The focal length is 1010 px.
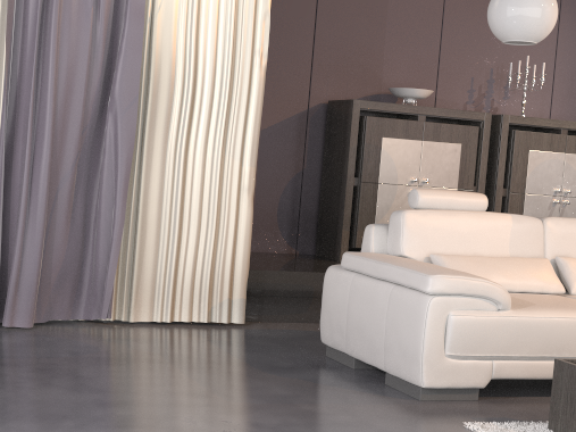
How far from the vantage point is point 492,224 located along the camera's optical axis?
510cm

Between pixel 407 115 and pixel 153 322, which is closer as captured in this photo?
pixel 153 322

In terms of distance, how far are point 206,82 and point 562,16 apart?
350cm

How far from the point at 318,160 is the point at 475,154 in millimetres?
1066

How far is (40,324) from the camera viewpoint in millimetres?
5106

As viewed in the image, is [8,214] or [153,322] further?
[153,322]

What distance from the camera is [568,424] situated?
12.6 feet

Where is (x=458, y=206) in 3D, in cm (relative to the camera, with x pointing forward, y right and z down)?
(512, 84, -5)

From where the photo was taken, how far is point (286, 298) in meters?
5.92

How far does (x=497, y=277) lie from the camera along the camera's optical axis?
16.1 feet

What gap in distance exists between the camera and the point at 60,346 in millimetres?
4615

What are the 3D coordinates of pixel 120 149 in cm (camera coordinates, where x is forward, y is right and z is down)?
(511, -86, -34)

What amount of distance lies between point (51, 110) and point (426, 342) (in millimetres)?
2131

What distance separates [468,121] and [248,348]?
9.55ft

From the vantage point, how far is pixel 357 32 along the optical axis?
23.3 ft

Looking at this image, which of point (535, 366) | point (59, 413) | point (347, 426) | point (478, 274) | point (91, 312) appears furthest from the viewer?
point (91, 312)

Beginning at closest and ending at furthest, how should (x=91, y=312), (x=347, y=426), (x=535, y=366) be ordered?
(x=347, y=426), (x=535, y=366), (x=91, y=312)

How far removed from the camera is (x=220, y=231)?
5.56 meters

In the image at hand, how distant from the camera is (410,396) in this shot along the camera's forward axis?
170 inches

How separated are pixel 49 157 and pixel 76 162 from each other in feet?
0.58

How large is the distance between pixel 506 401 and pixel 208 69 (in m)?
2.32

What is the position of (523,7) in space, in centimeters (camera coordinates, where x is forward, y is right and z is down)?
(460, 103, -93)

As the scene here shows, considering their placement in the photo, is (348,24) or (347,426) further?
(348,24)
